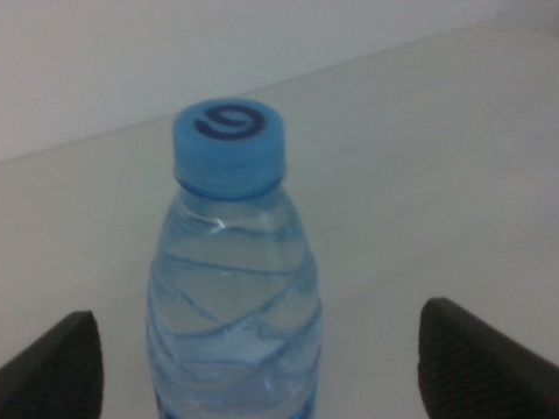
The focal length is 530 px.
- the surface at 151,106 compared to the surface at 494,240, nearer: the surface at 494,240
- distance between the surface at 494,240 and the surface at 510,82: 280 millimetres
- Euclidean the surface at 542,331–the surface at 549,180: 164 millimetres
- depth of the surface at 141,307: 310 millimetres
- depth difference (the surface at 510,82 farther than the surface at 549,180): 151 millimetres
- the surface at 221,91 depth: 541 millimetres
